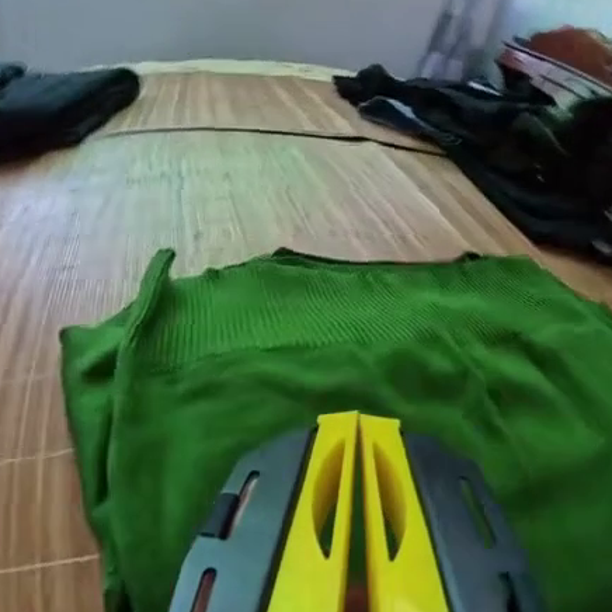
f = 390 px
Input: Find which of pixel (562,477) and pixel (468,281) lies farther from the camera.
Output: Pixel (468,281)
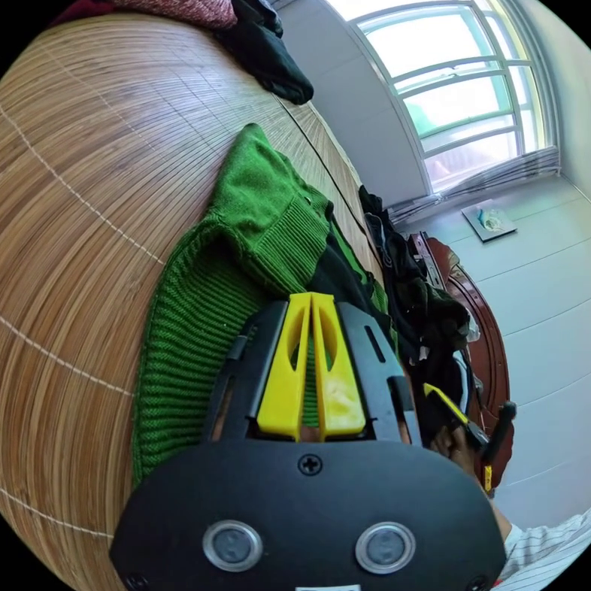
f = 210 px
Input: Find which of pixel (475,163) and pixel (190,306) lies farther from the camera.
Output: Pixel (475,163)
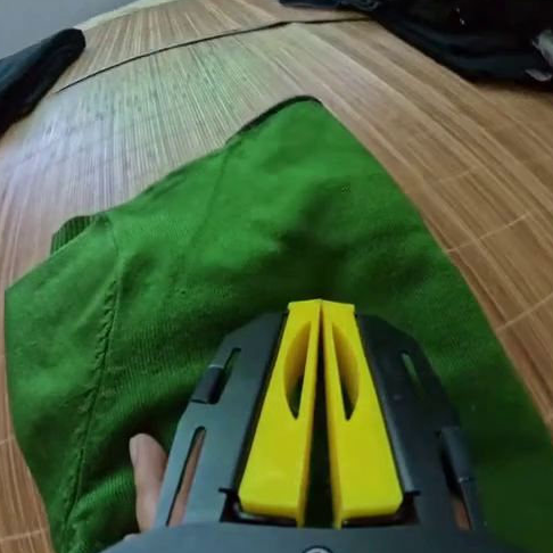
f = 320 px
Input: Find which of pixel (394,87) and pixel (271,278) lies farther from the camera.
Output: Pixel (394,87)
